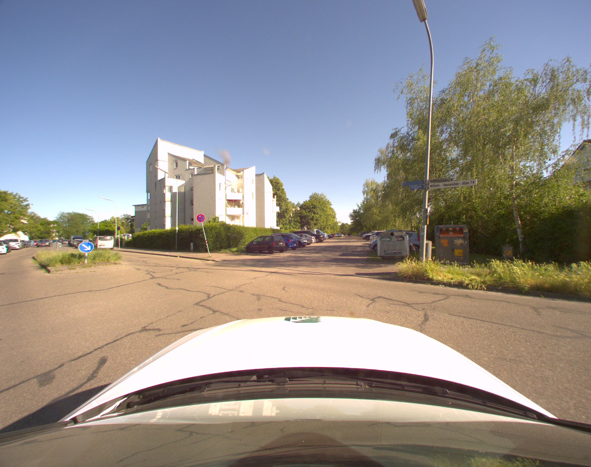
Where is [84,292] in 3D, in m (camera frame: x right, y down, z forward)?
(-6.09, 1.70, 6.26)

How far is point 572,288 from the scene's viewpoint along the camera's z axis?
543cm

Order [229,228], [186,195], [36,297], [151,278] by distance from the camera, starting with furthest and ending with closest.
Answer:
[186,195]
[229,228]
[151,278]
[36,297]

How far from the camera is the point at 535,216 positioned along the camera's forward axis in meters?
11.0

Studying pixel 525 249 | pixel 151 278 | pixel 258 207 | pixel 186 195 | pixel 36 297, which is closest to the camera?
pixel 36 297

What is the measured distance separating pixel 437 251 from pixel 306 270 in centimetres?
603

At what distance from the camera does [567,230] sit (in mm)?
8630

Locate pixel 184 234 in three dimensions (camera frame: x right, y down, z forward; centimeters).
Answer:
(-1232, 26, 2365)

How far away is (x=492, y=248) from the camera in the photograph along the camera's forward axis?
12387mm

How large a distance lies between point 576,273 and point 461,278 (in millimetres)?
2657

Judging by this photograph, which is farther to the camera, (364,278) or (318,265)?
(318,265)

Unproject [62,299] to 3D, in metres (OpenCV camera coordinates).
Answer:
(-6.00, 1.68, 5.60)

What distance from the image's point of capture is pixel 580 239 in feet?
28.5

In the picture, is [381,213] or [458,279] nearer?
[458,279]

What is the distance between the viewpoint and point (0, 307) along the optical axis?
510 cm

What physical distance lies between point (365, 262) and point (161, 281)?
8953 millimetres

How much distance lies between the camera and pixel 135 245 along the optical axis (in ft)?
109

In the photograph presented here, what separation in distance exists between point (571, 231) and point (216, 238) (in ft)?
74.6

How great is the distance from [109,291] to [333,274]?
23.9 feet

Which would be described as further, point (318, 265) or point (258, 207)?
point (258, 207)

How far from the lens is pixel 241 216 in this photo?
1648 inches

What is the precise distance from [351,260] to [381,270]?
3.11 meters

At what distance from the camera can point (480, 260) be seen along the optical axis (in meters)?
10.3
